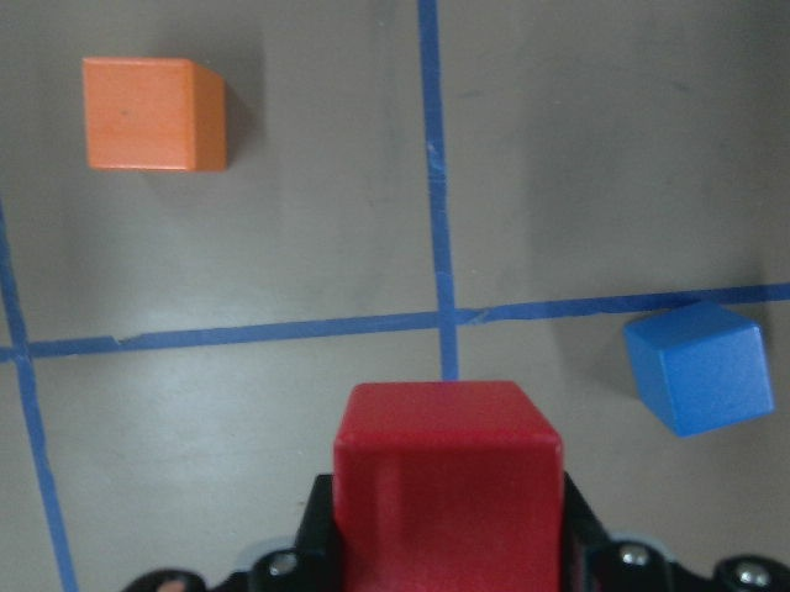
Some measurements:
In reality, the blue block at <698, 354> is 6.4 cm wide.
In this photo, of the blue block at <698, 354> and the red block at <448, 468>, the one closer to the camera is the red block.
